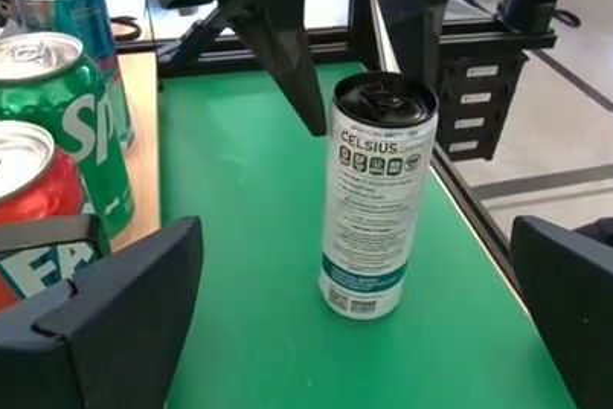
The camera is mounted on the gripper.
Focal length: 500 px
> Compute the depth of the tall white-and-black can in camera coordinates. No need to be exact.
about 27 cm
> Does the tall white-and-black can stretch wider than 8 cm? Answer yes or no.
no
